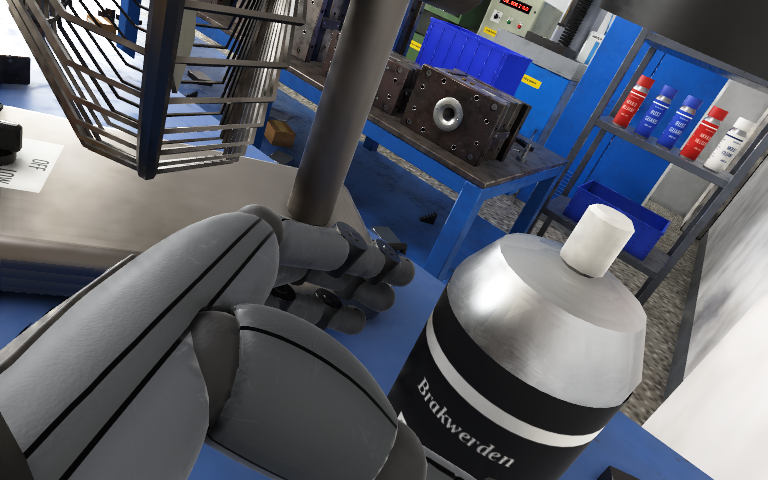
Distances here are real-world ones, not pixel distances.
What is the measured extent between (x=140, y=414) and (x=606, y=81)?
3.06m

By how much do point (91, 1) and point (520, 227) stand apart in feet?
11.37

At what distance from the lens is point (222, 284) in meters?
0.09

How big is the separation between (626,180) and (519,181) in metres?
1.42

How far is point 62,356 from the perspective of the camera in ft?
0.20

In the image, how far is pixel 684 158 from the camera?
200.6 cm

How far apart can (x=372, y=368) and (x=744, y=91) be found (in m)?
5.21

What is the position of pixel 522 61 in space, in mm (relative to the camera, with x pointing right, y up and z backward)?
(549, 707, -1941)

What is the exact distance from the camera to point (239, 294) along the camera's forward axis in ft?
0.30

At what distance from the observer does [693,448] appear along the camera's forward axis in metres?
0.68

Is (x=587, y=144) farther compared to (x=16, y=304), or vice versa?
(x=587, y=144)

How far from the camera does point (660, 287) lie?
2.85 metres

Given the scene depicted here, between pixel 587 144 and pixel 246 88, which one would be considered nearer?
pixel 246 88

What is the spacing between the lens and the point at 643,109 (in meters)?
2.63

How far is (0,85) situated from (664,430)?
1.07m

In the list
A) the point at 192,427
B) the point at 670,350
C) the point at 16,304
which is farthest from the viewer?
the point at 670,350

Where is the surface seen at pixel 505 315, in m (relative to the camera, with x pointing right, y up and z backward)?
(0.033, -0.021, -0.134)

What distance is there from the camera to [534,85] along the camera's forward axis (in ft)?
9.86

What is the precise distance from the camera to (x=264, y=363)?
0.08 metres

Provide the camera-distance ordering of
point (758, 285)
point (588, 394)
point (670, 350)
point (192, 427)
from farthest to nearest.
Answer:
point (670, 350)
point (758, 285)
point (588, 394)
point (192, 427)

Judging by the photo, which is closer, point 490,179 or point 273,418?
point 273,418

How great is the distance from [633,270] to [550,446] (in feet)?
10.33

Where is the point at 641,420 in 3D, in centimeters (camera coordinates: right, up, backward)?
(88.2, -61.8, -167.7)
